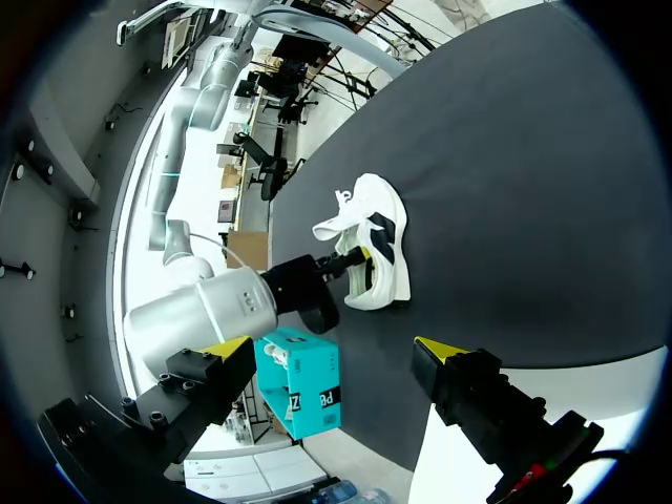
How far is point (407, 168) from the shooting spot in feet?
1.375

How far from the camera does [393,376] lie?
0.415 meters

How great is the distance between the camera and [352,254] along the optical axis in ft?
1.202

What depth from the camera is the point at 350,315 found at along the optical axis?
1.829 ft

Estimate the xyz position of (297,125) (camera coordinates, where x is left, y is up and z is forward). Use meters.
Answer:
(0.644, 2.349, 3.414)

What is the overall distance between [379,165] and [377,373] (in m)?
0.488

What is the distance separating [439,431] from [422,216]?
0.419 metres

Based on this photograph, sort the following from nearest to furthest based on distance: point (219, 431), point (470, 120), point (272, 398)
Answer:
point (470, 120)
point (272, 398)
point (219, 431)

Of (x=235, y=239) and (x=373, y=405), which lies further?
(x=235, y=239)

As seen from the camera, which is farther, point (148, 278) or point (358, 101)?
point (148, 278)

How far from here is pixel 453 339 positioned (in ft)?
1.035

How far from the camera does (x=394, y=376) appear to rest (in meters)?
0.412

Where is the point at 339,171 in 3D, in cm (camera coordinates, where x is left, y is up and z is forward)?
(-1.7, 26.0, 63.7)

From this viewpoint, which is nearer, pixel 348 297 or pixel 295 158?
pixel 348 297

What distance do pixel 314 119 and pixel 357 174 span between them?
2.759m

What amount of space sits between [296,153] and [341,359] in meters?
3.296

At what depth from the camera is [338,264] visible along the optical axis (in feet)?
1.122

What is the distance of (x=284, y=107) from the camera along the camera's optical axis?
2.681 metres

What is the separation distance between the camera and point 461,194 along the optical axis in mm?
319

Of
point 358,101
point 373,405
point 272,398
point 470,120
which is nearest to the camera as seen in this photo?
point 470,120

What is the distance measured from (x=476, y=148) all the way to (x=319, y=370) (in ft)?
2.038

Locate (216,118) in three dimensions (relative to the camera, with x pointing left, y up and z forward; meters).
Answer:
(0.323, 0.385, 0.460)

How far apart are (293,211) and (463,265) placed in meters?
0.746
